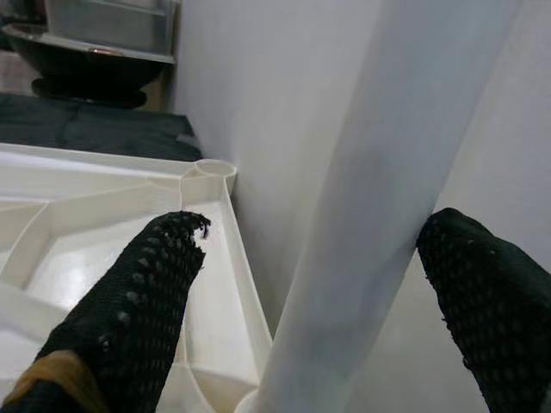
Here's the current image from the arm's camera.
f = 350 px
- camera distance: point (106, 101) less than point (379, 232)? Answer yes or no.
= no
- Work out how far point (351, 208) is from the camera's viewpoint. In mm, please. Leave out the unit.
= 87
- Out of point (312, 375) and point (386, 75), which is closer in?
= point (386, 75)
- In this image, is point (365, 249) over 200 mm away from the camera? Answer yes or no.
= no
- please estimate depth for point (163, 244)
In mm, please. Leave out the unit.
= 78
